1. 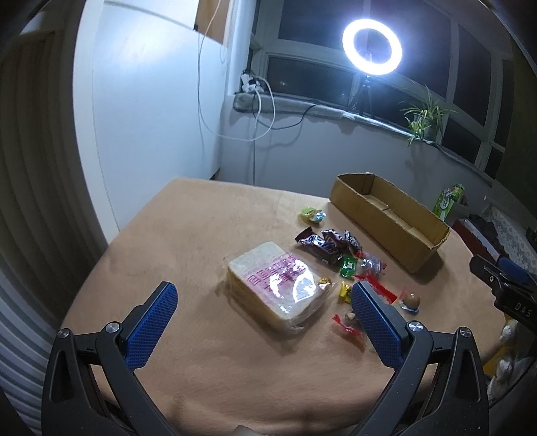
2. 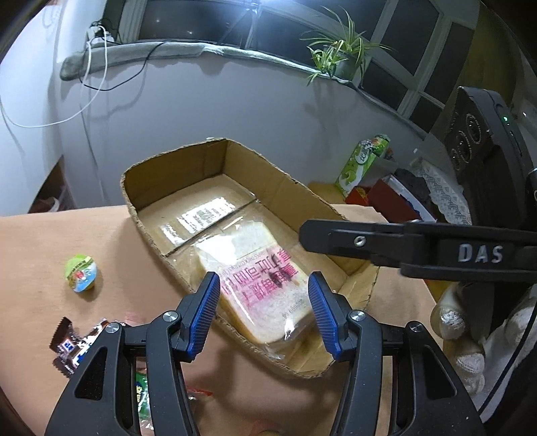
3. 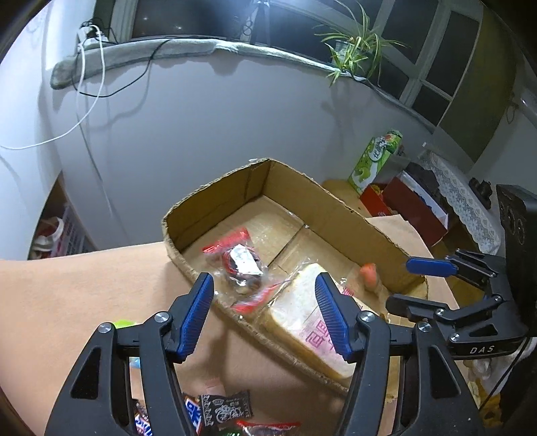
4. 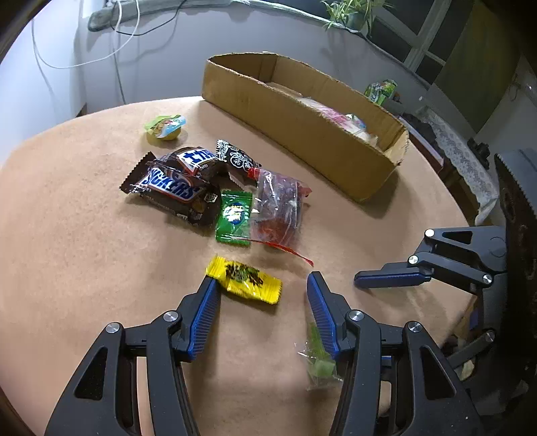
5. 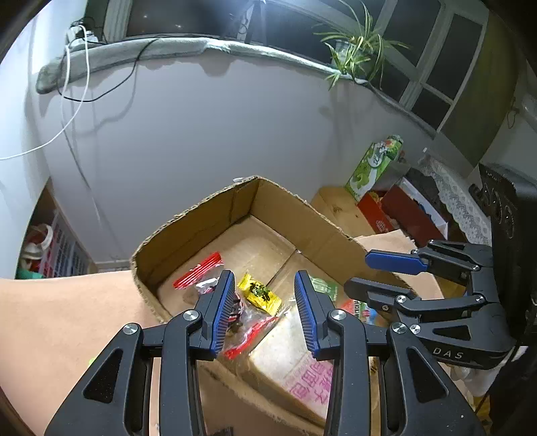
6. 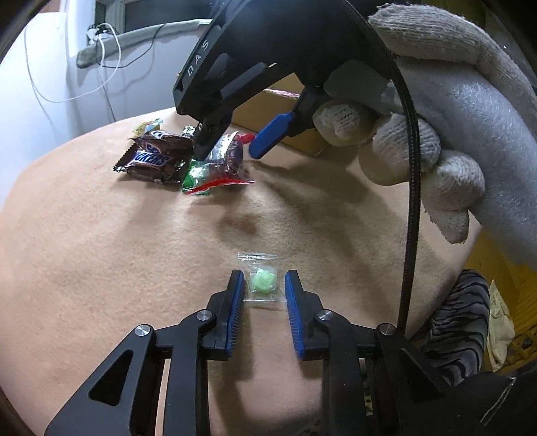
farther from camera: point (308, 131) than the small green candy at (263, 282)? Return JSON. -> {"result": true}
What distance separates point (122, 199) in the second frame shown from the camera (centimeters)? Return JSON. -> {"result_cm": 62.5}
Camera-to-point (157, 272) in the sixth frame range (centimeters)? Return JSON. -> {"result_cm": 12.0}
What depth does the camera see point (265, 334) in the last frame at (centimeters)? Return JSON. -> {"result_cm": 10.6}
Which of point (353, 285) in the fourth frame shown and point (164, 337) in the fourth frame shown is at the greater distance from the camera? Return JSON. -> {"result": "point (353, 285) in the fourth frame shown"}
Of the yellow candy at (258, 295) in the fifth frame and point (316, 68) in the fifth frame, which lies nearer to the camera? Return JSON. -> {"result": "yellow candy at (258, 295) in the fifth frame"}
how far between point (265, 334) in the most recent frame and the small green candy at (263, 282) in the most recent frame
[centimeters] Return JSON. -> {"result_cm": 3.1}
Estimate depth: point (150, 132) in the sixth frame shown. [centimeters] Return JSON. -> {"result_cm": 14.9}
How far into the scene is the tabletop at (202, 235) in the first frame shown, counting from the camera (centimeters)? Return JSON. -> {"result_cm": 31.5}
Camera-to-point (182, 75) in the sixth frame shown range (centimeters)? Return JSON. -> {"result_cm": 7.8}
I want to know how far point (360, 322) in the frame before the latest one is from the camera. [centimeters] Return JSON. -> {"result_cm": 7.1}
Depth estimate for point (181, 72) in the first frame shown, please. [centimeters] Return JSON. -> {"result_cm": 36.0}
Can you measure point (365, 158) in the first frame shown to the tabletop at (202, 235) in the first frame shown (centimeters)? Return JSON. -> {"result_cm": 74.3}
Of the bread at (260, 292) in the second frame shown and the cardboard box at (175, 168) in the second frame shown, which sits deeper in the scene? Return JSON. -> {"result": "cardboard box"}
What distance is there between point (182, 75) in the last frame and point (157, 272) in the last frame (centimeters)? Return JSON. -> {"result_cm": 11.9}
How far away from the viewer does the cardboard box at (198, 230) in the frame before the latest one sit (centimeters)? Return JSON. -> {"result_cm": 19.2}
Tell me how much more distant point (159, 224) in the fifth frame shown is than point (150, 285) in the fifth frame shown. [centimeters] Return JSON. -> {"result_cm": 50.2}
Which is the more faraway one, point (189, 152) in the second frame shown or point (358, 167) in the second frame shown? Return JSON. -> {"result": "point (358, 167) in the second frame shown"}
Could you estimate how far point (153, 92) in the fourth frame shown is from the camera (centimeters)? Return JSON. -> {"result_cm": 49.5}
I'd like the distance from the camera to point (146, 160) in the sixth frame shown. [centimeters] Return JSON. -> {"result_cm": 16.4}
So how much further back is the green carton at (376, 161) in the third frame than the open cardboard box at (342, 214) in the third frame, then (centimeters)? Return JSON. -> {"result_cm": 48.4}
